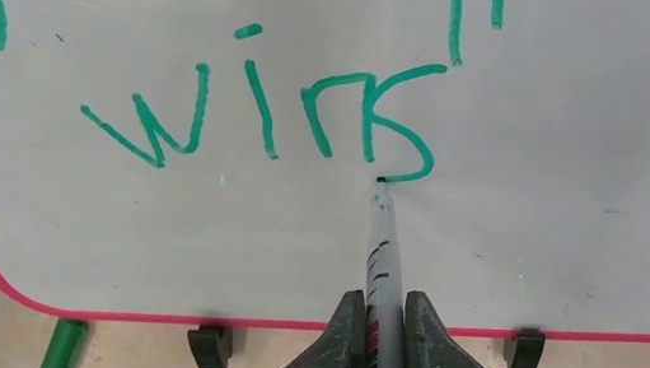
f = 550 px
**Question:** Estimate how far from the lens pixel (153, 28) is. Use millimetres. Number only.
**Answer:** 165

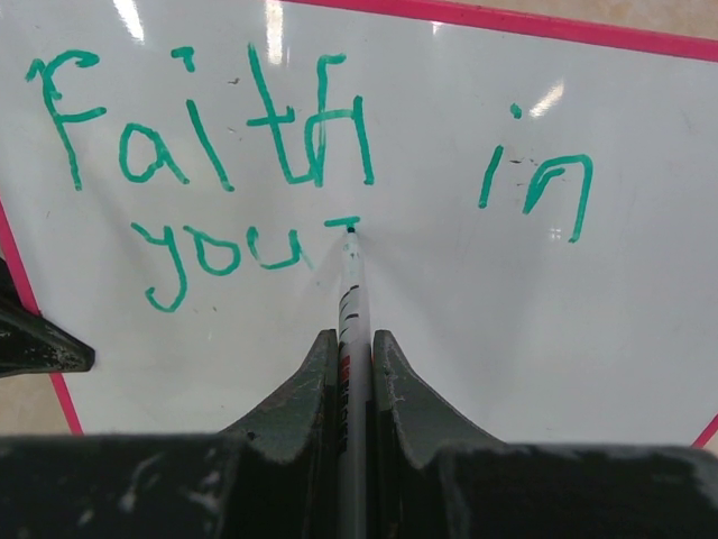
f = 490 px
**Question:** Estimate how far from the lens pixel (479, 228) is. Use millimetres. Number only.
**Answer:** 189

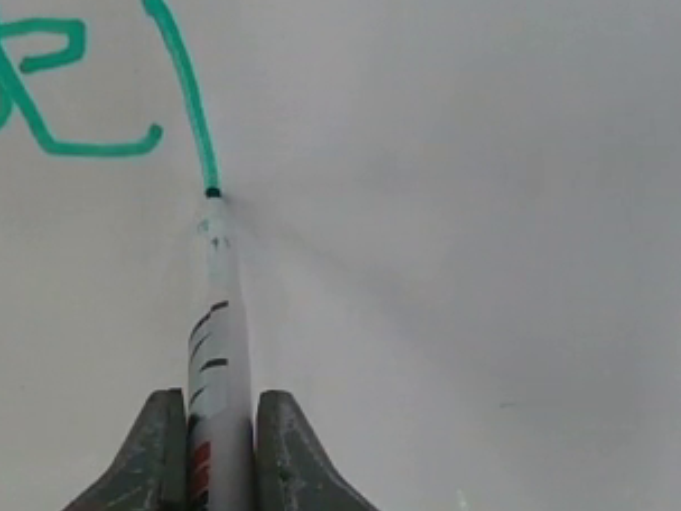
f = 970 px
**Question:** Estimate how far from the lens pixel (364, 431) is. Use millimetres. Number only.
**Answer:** 232

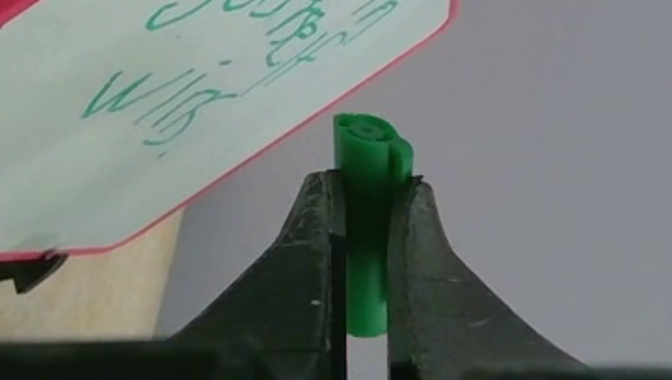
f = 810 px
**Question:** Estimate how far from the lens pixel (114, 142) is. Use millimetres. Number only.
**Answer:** 351

